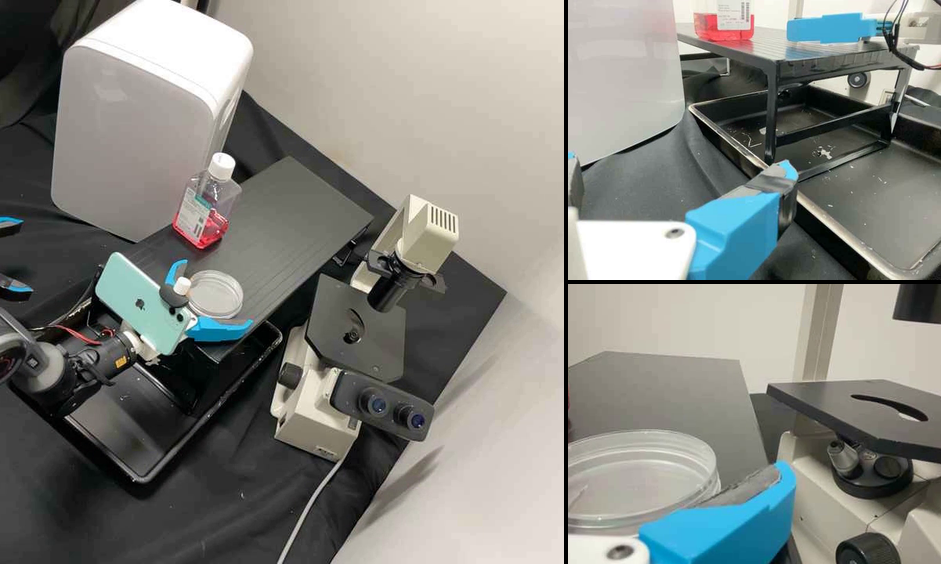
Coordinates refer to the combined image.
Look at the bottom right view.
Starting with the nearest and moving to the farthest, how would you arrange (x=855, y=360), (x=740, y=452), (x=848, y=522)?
(x=740, y=452) → (x=848, y=522) → (x=855, y=360)

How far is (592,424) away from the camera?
287 mm

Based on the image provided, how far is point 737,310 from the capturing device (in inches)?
37.42

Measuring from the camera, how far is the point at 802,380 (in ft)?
1.431

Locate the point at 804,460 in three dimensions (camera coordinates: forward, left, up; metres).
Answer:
(0.402, -0.059, -0.043)

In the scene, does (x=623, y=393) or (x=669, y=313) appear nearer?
(x=623, y=393)

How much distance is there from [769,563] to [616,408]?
23.8 cm

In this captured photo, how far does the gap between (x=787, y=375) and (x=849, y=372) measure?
0.179 meters

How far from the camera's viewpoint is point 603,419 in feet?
0.985

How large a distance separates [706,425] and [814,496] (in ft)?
0.479

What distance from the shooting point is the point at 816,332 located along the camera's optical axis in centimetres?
42.0

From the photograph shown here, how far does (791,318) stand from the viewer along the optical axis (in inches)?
38.21

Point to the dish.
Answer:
(621, 475)

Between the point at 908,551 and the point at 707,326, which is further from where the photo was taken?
the point at 707,326

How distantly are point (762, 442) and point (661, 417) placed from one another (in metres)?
0.101

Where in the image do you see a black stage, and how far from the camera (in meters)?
[887, 415], 0.302 meters

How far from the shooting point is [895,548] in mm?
279

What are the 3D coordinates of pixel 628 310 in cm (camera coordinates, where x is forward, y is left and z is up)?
(92.4, 34.0, 30.7)

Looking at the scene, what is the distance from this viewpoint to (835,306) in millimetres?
421
